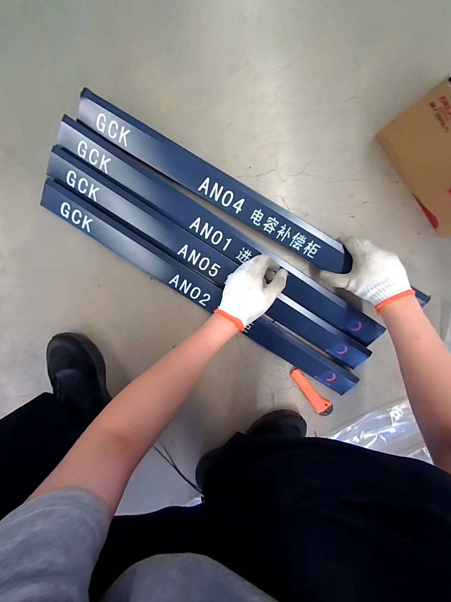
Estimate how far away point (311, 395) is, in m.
0.584
